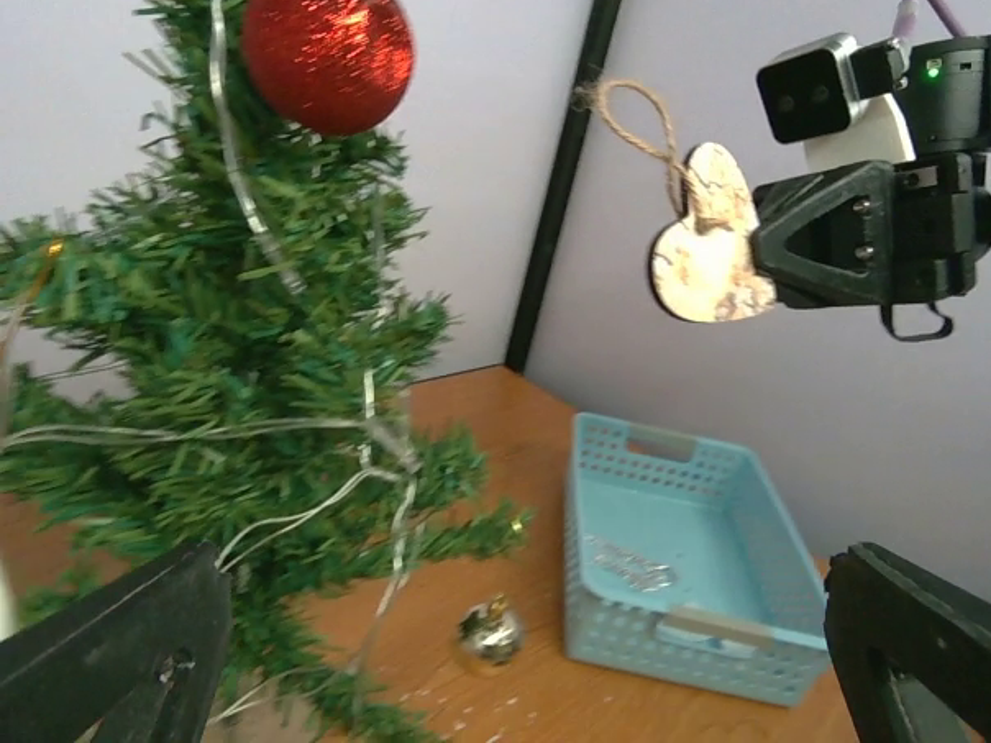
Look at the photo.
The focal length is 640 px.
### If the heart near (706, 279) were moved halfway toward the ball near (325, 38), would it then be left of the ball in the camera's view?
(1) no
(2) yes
(1) no

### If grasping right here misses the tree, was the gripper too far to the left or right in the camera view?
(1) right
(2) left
(1) right

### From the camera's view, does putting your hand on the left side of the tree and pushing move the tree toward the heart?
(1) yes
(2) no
(1) yes

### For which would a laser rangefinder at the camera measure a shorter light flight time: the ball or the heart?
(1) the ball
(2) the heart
(1) the ball

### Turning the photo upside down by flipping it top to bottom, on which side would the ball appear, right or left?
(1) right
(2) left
(2) left

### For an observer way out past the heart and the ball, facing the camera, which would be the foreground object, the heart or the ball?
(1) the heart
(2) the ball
(1) the heart

